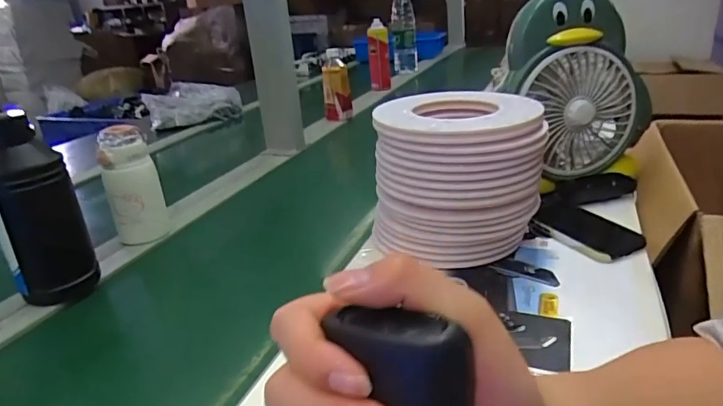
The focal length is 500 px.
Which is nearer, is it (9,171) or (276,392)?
(276,392)

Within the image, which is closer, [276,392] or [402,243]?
[276,392]

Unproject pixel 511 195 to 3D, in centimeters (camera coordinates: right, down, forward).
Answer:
(16.5, -0.8, 54.6)

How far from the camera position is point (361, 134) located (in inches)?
52.75

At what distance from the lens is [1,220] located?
548 mm

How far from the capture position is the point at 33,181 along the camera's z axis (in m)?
0.551

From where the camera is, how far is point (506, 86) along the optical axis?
0.737 meters

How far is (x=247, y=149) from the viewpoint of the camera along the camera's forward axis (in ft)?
5.120

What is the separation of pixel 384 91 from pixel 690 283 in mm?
1204

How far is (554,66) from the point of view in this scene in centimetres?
70.3

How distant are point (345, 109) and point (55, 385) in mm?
975

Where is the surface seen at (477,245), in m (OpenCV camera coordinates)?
(0.133, 0.049, 0.567)

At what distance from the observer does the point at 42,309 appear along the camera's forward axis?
584 mm

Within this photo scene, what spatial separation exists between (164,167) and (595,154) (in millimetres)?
1143

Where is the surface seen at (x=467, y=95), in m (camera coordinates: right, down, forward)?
(0.138, -0.140, 0.647)

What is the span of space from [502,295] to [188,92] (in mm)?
1177

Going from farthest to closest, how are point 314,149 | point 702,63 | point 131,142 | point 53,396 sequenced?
point 702,63
point 314,149
point 131,142
point 53,396

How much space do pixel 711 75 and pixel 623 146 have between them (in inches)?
75.91

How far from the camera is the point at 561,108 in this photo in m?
0.732

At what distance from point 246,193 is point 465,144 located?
477 millimetres

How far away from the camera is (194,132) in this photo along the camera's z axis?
4.592 feet

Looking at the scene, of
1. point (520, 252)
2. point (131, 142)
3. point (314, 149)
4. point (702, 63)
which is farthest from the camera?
point (702, 63)
